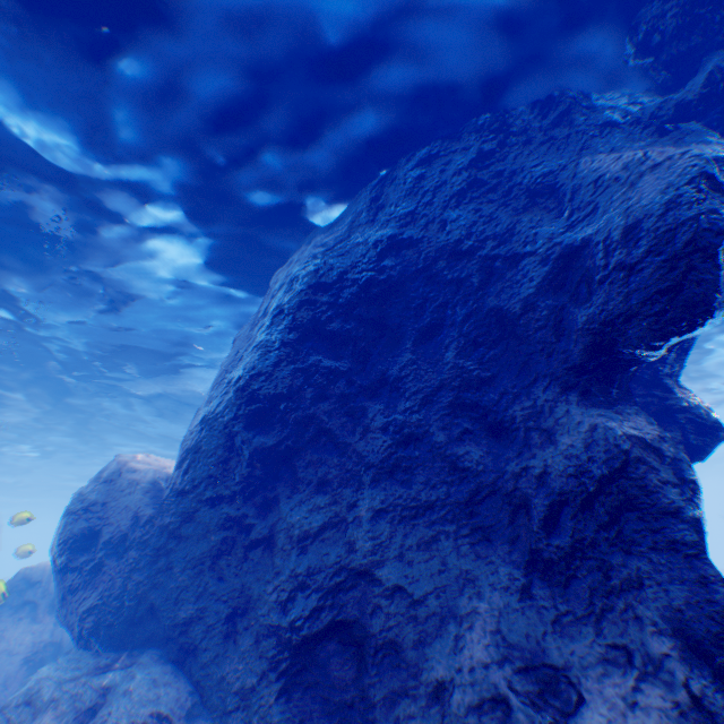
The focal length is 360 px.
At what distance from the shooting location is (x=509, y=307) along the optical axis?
18.0 ft

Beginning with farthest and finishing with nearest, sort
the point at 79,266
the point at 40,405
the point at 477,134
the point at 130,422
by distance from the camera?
1. the point at 130,422
2. the point at 40,405
3. the point at 79,266
4. the point at 477,134

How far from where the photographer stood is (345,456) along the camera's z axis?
5.85 metres

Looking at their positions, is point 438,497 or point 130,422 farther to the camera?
point 130,422

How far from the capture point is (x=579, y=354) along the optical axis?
4.72 meters

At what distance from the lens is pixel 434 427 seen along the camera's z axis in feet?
18.5

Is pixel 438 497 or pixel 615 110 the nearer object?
pixel 438 497

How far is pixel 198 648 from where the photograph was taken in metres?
5.96

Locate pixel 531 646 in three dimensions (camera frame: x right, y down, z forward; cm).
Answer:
(180, 303, 386)

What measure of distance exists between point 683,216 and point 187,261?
9311 millimetres

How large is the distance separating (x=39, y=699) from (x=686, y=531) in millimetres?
9316

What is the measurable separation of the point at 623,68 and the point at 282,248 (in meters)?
7.04

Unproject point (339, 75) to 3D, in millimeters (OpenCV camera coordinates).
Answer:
(-343, -4456, 5625)

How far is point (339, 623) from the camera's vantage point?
15.4 feet

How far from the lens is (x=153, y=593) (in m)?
6.43

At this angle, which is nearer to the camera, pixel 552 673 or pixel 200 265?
pixel 552 673

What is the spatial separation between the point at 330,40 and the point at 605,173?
432 centimetres

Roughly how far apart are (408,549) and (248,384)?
3.77 metres

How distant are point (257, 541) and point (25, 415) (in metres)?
18.2

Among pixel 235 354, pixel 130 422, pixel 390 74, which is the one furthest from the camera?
pixel 130 422

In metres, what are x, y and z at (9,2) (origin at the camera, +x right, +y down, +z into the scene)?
(-4.58, -4.67, 4.70)

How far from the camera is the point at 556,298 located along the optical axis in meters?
5.06

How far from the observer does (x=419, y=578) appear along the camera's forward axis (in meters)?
4.73
